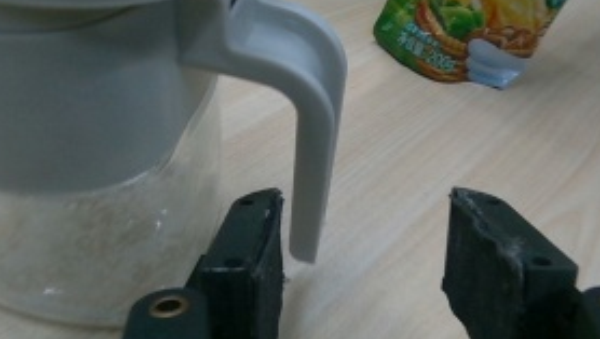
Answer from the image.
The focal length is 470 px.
How much farther away does point [557, 208] sit than the grey handle at [303, 104]? Answer in cm. Format: JSON

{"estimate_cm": 10.0}

the depth at point [197, 327]? Answer in cm. Format: JSON

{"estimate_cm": 6.4}

For this image, determine the depth of point [359, 309]. Answer in cm. Format: JSON

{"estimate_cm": 15.7}

